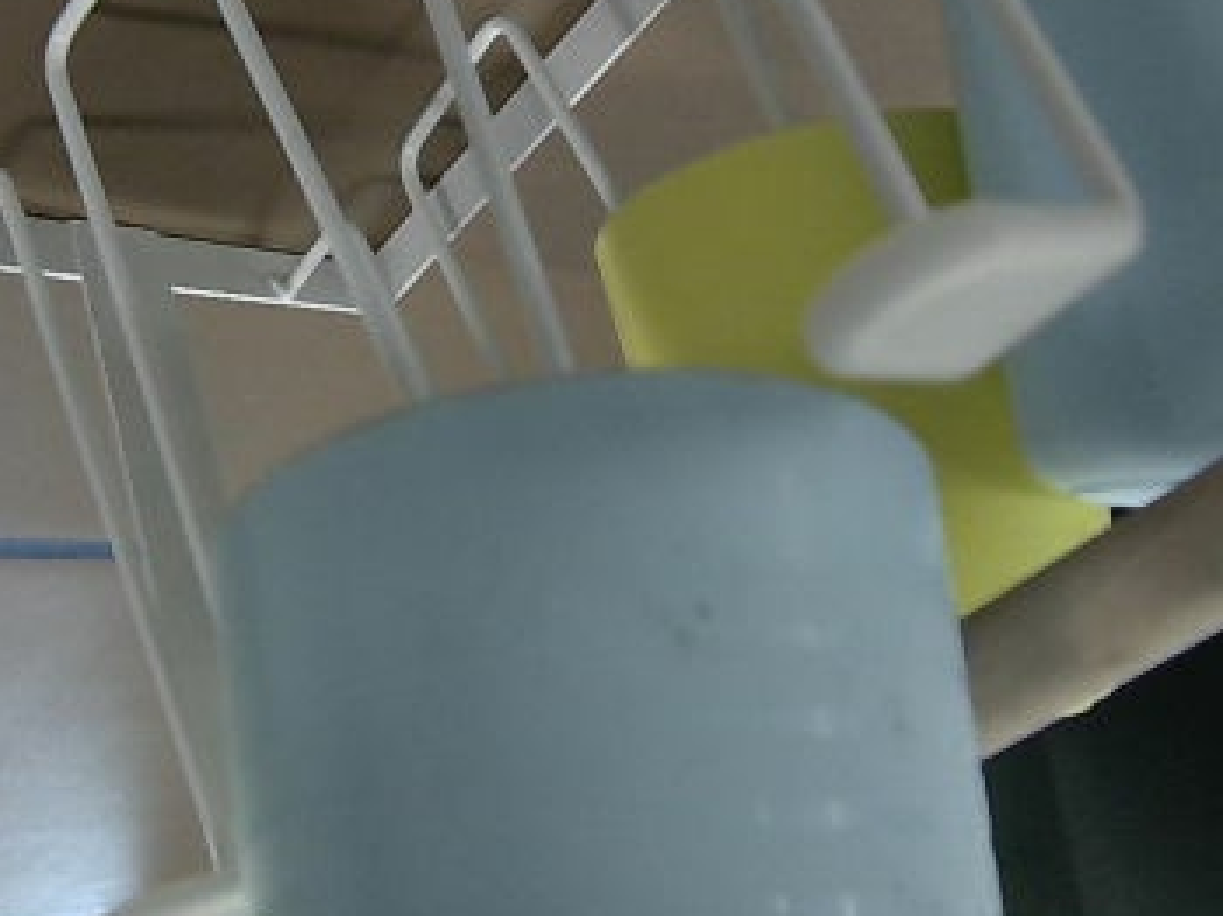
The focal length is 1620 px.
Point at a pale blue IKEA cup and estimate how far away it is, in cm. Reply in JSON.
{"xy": [616, 798], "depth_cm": 10.0}
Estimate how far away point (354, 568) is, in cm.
11.0
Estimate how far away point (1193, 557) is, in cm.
15.1
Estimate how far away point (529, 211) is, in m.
0.38
